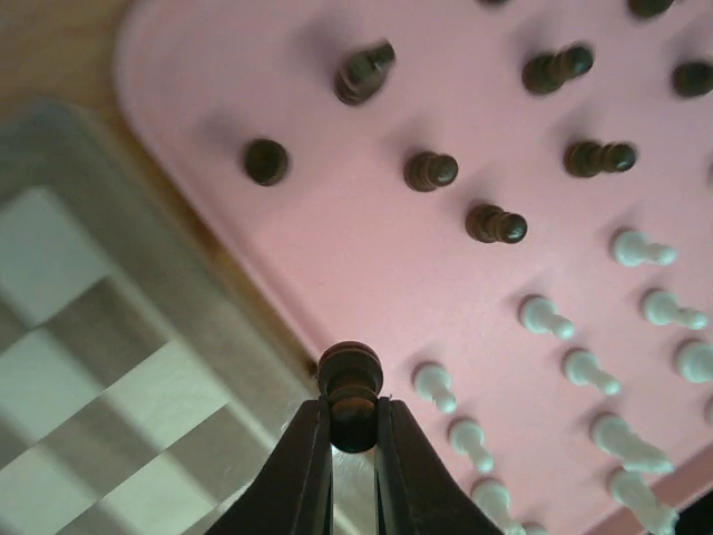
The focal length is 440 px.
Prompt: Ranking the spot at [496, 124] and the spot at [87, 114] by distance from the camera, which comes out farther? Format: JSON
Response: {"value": "spot at [496, 124]"}

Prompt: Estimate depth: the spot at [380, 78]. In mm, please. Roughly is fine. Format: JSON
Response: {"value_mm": 138}

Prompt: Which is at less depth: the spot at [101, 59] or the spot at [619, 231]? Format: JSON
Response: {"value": "spot at [101, 59]"}

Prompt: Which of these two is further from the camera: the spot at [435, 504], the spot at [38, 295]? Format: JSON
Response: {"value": "spot at [38, 295]"}

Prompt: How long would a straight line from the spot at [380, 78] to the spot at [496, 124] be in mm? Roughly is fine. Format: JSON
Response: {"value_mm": 61}

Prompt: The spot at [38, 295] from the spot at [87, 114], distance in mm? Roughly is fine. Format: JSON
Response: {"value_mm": 63}

